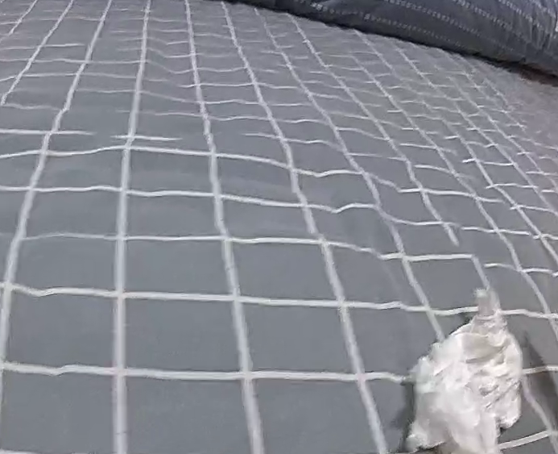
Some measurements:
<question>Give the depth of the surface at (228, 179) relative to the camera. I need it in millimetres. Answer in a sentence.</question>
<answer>The depth is 283 millimeters.</answer>
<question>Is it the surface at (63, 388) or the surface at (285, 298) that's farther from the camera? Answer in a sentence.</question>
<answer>The surface at (285, 298), it's more distant.</answer>
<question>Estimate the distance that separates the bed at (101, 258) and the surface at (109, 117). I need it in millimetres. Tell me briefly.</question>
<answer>Looks like 146 millimeters.</answer>
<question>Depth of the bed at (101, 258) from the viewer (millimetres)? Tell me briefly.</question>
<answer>212 millimeters or so.</answer>
